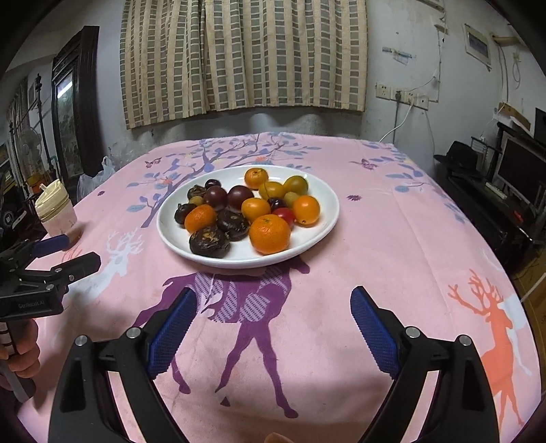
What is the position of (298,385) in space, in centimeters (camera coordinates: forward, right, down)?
(12.9, 1.8, 11.6)

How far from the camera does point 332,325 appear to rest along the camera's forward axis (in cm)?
16.9

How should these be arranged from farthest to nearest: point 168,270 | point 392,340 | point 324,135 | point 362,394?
point 324,135 → point 168,270 → point 362,394 → point 392,340

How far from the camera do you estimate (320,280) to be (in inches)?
8.29

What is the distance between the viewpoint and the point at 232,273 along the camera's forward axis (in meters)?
0.220

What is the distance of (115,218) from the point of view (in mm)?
321

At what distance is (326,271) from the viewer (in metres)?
0.219

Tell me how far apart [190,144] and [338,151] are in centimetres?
48.7

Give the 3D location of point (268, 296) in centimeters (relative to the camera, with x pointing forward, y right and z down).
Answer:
(19.8, -0.6, 6.2)

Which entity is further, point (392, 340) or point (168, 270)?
point (168, 270)

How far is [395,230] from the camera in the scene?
26.1 centimetres

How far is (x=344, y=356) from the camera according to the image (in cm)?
14.3

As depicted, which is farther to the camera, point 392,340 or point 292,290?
point 292,290

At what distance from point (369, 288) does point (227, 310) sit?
144 millimetres

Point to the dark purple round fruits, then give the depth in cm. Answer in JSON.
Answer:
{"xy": [240, 198], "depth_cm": 28.2}

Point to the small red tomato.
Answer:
(284, 214)

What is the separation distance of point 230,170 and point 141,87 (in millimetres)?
1074

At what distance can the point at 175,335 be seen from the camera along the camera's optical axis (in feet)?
0.257

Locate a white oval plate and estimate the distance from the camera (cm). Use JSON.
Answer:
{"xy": [321, 235], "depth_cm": 21.5}

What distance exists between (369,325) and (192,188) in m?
0.314
